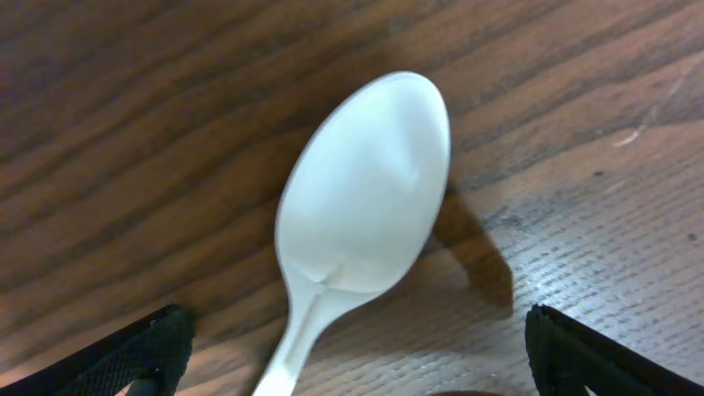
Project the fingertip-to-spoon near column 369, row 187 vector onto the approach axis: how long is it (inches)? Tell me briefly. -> Still 0.4 inches.
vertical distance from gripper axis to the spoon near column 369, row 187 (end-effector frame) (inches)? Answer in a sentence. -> You need 1.4 inches up.
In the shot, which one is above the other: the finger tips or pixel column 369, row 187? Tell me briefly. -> Pixel column 369, row 187 appears above the finger tips in the shot.
